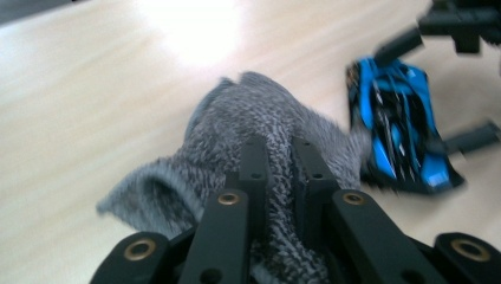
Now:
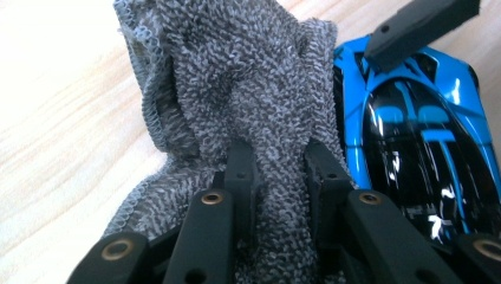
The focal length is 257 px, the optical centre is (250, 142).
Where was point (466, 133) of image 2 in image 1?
[417, 96]
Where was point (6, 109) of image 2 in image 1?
[194, 67]
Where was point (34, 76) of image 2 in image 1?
[207, 55]
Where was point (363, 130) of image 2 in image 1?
[369, 89]
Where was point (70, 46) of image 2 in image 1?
[224, 45]
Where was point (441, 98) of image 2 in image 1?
[408, 83]
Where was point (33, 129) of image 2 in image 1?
[206, 77]
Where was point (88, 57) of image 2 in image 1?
[232, 50]
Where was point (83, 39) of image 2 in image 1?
[230, 43]
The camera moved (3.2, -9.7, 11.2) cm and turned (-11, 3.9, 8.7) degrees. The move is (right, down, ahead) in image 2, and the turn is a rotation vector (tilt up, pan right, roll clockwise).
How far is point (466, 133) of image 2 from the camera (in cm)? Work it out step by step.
Same point in image 1: (417, 96)
Lens distortion: small
Without the rotation = (417, 96) rotated by (11, -3.9, -8.7) degrees = (390, 21)
Shift in y = 21 − 133 = -112 px
Pixels from centre = 21 − 142 = -121 px
Depth = (focal length × move down − pixels from centre × move ahead) ÷ shift = (257 × (-9.7) − (-121) × 11.2) ÷ (-112) = (-2492.9 − (-1355.2)) ÷ (-112) = -1137.7 ÷ (-112) = 10.2 cm
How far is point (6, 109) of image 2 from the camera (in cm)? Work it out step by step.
Same point in image 1: (194, 67)
Lens distortion: small
Without the rotation = (194, 67) rotated by (11, -3.9, -8.7) degrees = (154, 20)
Shift in x = 154 − 6 = 148 px
Pixels from centre = 154 − 250 = -96 px
Depth = (focal length × move right − pixels from centre × move ahead) ÷ shift = (257 × 3.2 − (-96) × 11.2) ÷ 148 = (822.4 − (-1075.2)) ÷ 148 = 1897.6 ÷ 148 = 12.8 cm
